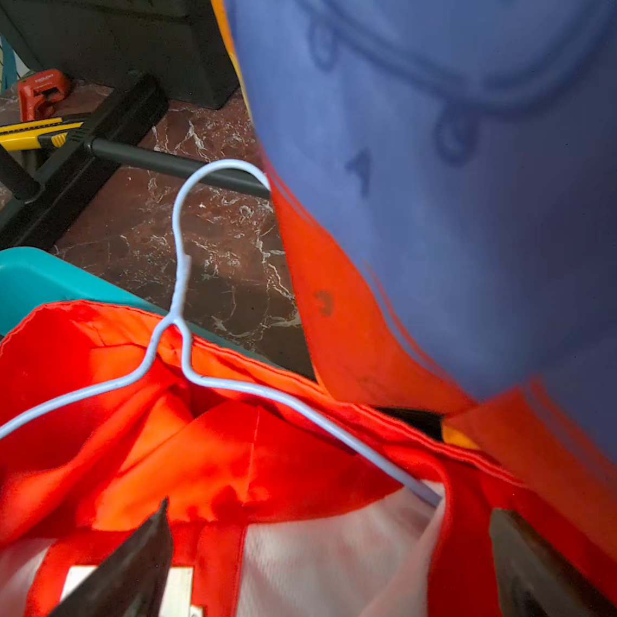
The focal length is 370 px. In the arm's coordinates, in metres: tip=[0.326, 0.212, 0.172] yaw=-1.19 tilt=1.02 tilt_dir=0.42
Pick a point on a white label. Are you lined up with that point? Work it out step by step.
White label: pixel (177, 612)
Going straight down, the gripper lands at: (338, 538)
Offset right in the image ≈ -0.053 m
Offset up in the image ≈ -0.021 m
Image right, in the arm's axes = (cos(yaw), sin(yaw)) = (cos(-1.19), sin(-1.19)) = (0.372, -0.928)
Image up, in the arm's axes = (-sin(yaw), cos(yaw)) = (0.928, 0.372)
Move = offset right × image right + offset up × image up = -0.053 × (0.372, -0.928) + (-0.021) × (0.928, 0.372) = (-0.039, 0.041) m
Goal = tip + move = (0.326, 0.212) + (-0.039, 0.041) = (0.287, 0.253) m
Length of the move = √((-0.039)² + 0.041²) = 0.057 m
Lined up (within 0.02 m)? 0.057 ≥ 0.02, so no
